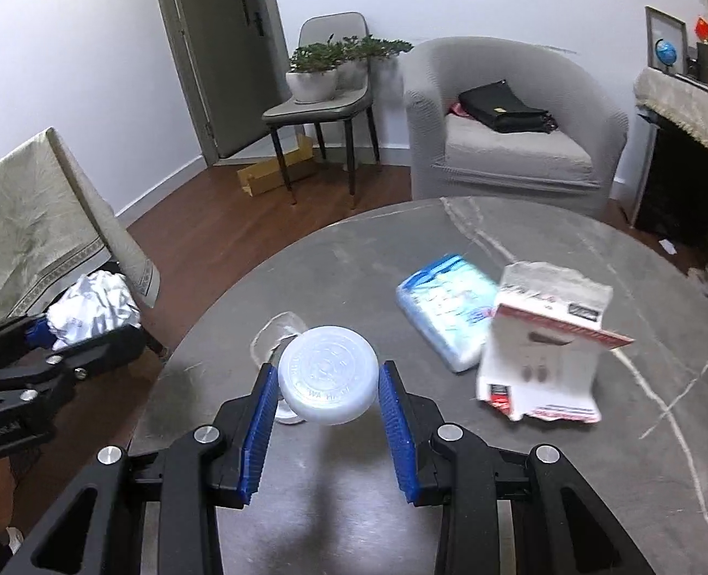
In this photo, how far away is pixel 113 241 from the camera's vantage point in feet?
1.684

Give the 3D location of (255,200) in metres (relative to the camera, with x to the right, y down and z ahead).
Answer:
(-0.487, -0.437, 1.580)

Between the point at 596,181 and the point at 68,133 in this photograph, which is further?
the point at 68,133

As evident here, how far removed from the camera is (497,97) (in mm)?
1021

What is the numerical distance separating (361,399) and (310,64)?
128.0 centimetres

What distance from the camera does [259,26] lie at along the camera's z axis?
2044mm

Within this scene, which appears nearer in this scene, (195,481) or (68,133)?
(195,481)

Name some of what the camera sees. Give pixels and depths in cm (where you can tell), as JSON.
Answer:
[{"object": "white plastic bottle", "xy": [329, 379], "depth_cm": 11.9}, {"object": "grey armchair", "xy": [519, 156], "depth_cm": 82.9}, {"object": "paper ball", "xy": [92, 311], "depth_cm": 12.9}, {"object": "clear wrapper", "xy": [277, 333]}, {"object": "blue-white tissue pack", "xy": [449, 317], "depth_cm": 19.4}, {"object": "cloth-covered chair", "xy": [35, 238]}]

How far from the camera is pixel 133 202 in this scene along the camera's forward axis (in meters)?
1.676

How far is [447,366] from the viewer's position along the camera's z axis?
191 millimetres

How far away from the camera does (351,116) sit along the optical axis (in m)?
1.142

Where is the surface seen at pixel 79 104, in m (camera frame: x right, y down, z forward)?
(-1.452, -0.995, 1.128)

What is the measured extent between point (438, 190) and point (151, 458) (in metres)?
1.018

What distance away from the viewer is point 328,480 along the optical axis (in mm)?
148

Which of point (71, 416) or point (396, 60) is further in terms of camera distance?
point (396, 60)

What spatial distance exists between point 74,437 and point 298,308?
3.293 ft

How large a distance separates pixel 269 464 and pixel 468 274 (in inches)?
6.65

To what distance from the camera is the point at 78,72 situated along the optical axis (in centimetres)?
103.8
